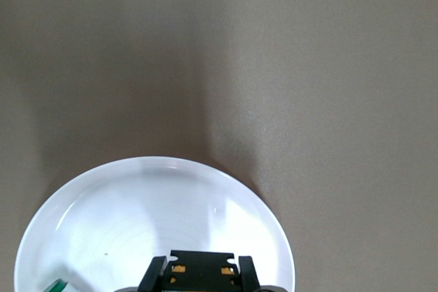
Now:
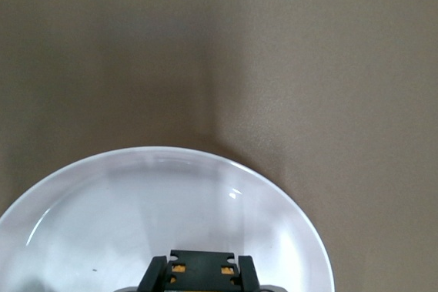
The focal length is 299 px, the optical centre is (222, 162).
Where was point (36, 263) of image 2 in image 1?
[61, 250]
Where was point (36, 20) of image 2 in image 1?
[53, 66]
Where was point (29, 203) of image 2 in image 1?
[54, 203]
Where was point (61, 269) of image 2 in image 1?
[80, 254]
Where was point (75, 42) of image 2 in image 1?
[83, 80]
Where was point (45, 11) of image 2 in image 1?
[59, 59]
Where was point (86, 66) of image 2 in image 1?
[91, 97]
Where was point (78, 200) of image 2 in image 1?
[90, 200]
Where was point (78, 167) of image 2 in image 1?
[90, 174]
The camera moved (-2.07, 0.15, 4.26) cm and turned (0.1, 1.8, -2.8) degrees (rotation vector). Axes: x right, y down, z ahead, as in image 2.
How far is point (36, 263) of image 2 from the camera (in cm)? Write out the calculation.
Same point in image 1: (61, 250)
Lens distortion: small
Without the rotation = (61, 250) rotated by (-0.1, -1.8, 2.8) degrees = (44, 244)
Parallax in y = 244 - 263 = -19 px
Pixels from centre = 244 - 162 = 82 px
Depth = (focal length * move down - pixels from centre * move ahead) / parallax = (299 * 0.15 - 82 * 4.26) / (-19) = (44.85 - 349.32) / (-19) = -304.47 / (-19) = 16.0 cm
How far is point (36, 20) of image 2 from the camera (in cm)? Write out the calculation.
Same point in image 1: (53, 66)
Lens distortion: small
Without the rotation = (53, 66) rotated by (-0.1, -1.8, 2.8) degrees = (45, 56)
Parallax in y = 56 - 20 = 36 px
Pixels from centre = 56 - 162 = -106 px
Depth = (focal length * move down - pixels from centre * move ahead) / parallax = (299 * 0.15 - (-106) * 4.26) / 36 = (44.85 - (-451.56)) / 36 = 496.41 / 36 = 13.8 cm
